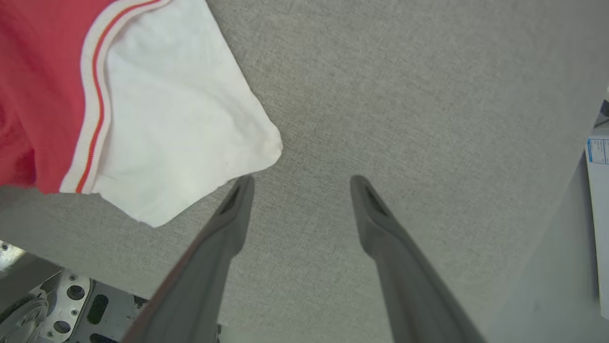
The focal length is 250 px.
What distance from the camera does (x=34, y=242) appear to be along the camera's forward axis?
168 mm

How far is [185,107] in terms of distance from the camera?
0.534ft

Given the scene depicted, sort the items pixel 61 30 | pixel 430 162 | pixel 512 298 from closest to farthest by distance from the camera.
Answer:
1. pixel 61 30
2. pixel 430 162
3. pixel 512 298

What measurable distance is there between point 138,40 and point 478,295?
350 millimetres

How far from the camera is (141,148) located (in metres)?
0.16

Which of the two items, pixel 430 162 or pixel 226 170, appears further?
pixel 430 162

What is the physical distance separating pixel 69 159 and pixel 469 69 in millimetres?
300

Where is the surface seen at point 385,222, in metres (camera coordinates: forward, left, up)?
(0.083, -0.028, -0.017)

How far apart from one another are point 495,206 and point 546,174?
0.217 ft

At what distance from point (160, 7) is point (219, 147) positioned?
95 millimetres

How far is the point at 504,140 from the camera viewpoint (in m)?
0.21

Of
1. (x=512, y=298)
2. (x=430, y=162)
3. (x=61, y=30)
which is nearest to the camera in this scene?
(x=61, y=30)

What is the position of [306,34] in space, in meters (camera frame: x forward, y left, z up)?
(0.169, -0.001, 0.097)

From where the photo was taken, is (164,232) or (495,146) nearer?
(164,232)

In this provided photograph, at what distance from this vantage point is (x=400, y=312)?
6.4 cm

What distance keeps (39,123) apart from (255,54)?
14.3 centimetres

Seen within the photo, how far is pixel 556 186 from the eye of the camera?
232 millimetres

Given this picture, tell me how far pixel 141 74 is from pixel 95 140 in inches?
2.08

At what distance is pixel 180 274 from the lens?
0.06 meters

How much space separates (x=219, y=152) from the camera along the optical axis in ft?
0.56

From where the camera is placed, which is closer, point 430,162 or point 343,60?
point 343,60

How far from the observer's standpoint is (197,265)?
0.07 metres

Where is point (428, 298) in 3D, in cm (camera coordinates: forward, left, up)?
(6.2, -3.1, -3.2)
